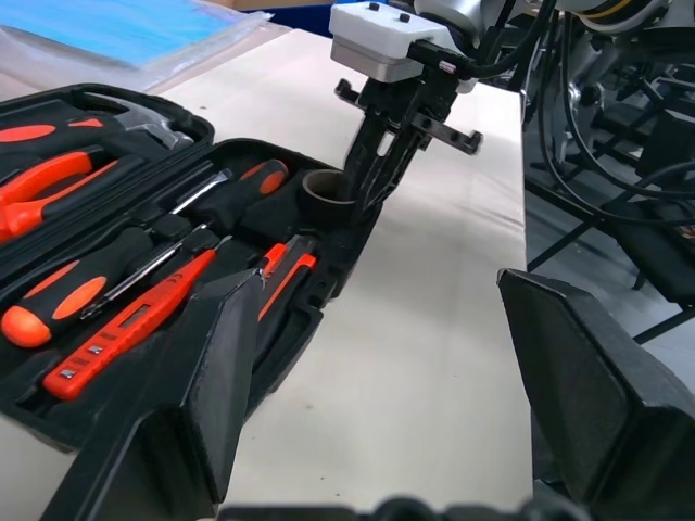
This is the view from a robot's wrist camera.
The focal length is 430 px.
### quick check: pixel x=17, y=496 or pixel x=214, y=474 closer to cam?
Pixel x=214, y=474

### I want to know how far pixel x=405, y=223 is from the camera. (Unit: cm)
33 cm

### Looking at this photo, is pixel x=532, y=478 or pixel x=477, y=41 farther from where the picture was taken?
Pixel x=477, y=41

### Let me know the depth of pixel x=453, y=474. (Unit: cm)
19 cm

### Depth reading at pixel x=161, y=256 in cm?
23 cm

### Can you estimate how far pixel x=161, y=256 is from pixel x=17, y=496 in cm?
12 cm

